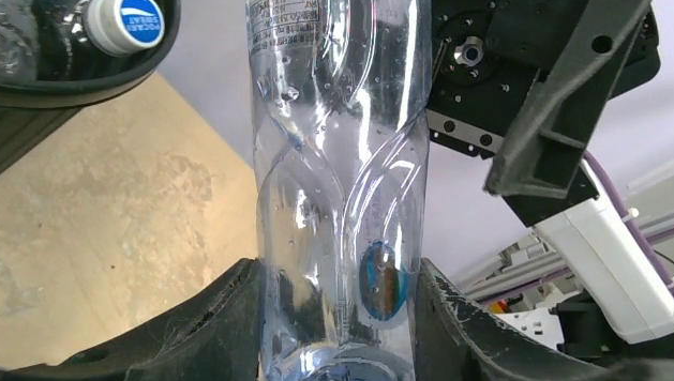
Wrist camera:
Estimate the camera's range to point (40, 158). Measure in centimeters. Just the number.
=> 46.9
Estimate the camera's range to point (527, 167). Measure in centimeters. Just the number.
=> 17.1
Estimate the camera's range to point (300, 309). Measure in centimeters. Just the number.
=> 13.1
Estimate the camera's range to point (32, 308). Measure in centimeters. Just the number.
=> 40.6
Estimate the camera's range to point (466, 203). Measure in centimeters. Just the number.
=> 74.0
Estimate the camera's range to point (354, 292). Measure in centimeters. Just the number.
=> 12.8
